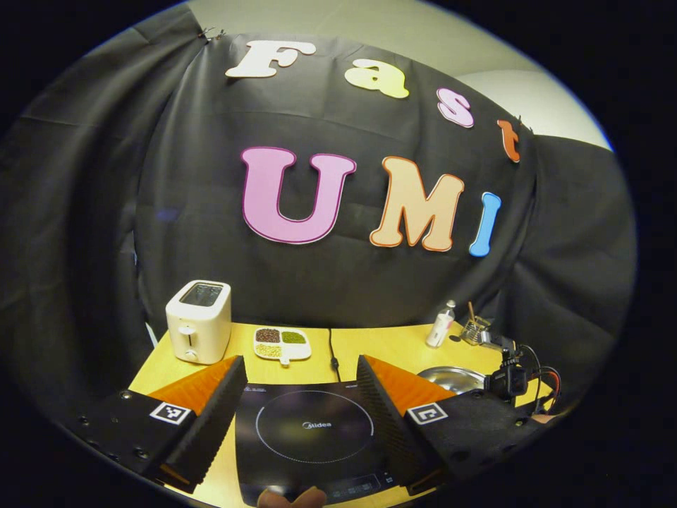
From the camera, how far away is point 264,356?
0.465 m

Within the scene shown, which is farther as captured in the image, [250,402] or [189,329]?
[189,329]

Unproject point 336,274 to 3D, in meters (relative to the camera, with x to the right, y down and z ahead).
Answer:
(-0.006, 0.069, 0.659)

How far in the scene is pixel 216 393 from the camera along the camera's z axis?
0.266 feet

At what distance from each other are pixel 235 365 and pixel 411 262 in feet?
2.194

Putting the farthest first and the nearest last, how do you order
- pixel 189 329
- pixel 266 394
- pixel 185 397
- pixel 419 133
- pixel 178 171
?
pixel 419 133 > pixel 178 171 > pixel 189 329 > pixel 266 394 > pixel 185 397

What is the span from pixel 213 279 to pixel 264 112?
0.581 metres

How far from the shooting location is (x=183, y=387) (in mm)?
77

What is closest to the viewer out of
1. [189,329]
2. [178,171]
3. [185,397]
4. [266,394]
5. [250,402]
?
[185,397]

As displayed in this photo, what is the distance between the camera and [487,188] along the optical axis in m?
0.735

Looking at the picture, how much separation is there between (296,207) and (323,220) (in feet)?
0.271

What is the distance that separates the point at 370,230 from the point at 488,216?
55.0 cm

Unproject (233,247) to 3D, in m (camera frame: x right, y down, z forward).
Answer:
(-0.286, -0.022, 0.570)

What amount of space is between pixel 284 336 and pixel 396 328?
1.343 ft

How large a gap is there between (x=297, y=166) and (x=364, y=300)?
1.632 ft

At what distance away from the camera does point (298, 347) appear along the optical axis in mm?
533

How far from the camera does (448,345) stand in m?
0.673

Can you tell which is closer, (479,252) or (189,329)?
(189,329)

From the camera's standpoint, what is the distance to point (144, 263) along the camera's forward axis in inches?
19.45

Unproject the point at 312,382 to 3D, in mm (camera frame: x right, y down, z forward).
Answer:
(-46, 321, 422)

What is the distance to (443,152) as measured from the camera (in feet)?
2.130

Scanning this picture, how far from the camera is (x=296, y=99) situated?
0.513m

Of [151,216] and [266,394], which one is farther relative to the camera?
[151,216]
